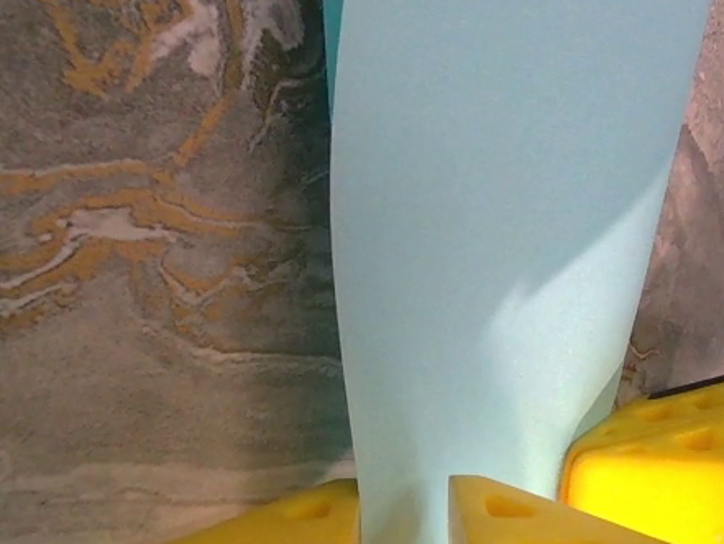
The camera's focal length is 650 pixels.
Tell me whether the point at <519, 201> sits left of the fingers. Return a boolean.
=> False
tcp to the point at <519, 201> along the approach axis, how far
I need it in mm. Digits only.
=> 43
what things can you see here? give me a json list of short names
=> ["light blue sheet", "yellow gripper fingers", "yellow object with holes", "marbled stone-look surface"]
The point at <519, 201> relative to the end effector axis, up/down, as seen from the wrist camera in mm?
=> up 32
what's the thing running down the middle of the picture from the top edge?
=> it's a smooth, pale blue sheet that curves a little, maybe paper or thin fabric.
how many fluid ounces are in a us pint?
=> 16 fluid ounces
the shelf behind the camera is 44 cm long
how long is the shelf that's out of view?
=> 44 cm
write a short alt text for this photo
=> a pale blue sheet between yellow gripper fingers over a grey and brown marbled surface.
